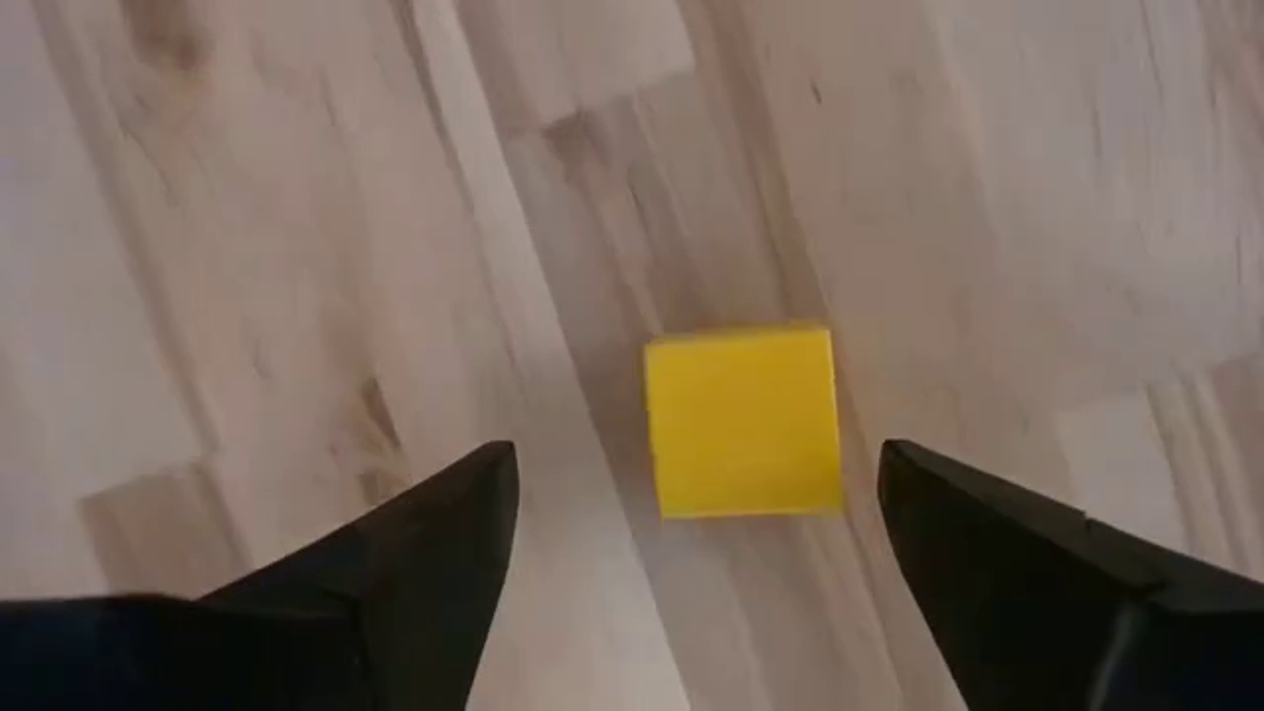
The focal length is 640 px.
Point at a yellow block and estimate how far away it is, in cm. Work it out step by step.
Location: (739, 384)
Edges: (649, 429), (837, 417)
Size in the image = √((837 − 649)² + (429 − 417)²) = 188 px
Actual size ≈ 3.0 cm
Distance = focal length × actual size / size in the image = 640 × 3.0 / 188 = 10.2 cm
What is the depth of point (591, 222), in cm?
13.4
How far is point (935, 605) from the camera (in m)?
0.089
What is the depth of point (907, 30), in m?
0.123
